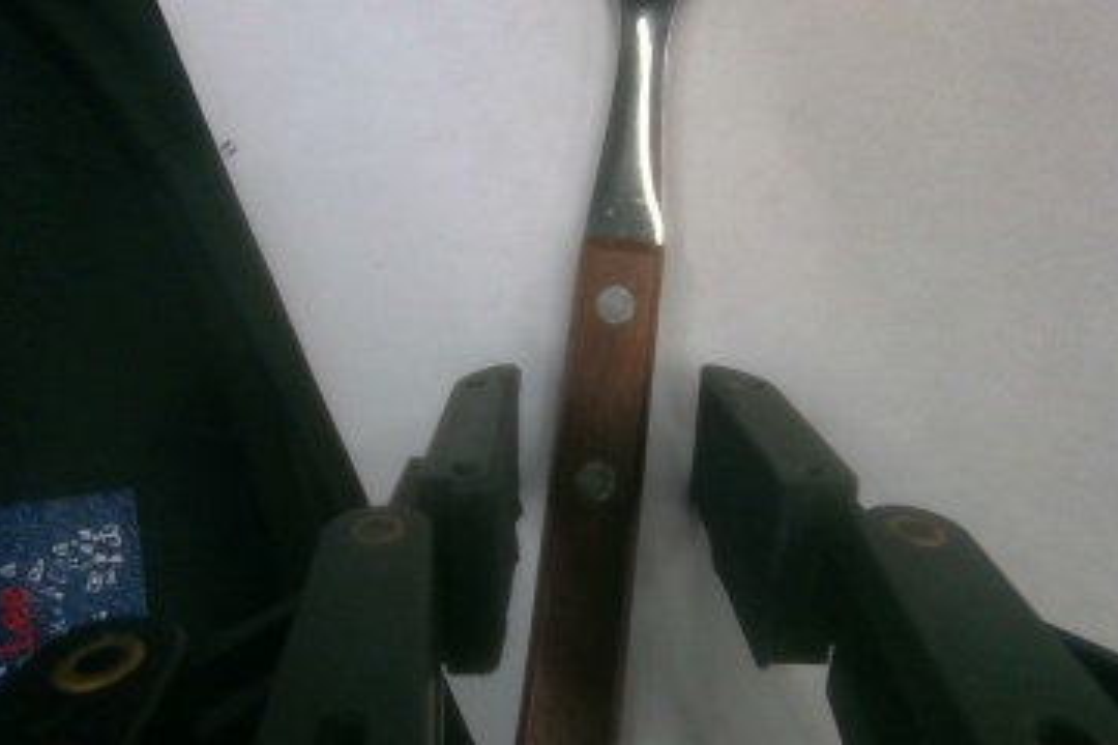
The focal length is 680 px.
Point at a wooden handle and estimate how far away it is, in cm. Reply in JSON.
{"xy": [591, 510], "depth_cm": 8.9}
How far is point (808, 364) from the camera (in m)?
0.109
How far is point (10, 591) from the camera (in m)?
0.122
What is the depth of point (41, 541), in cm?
12.1
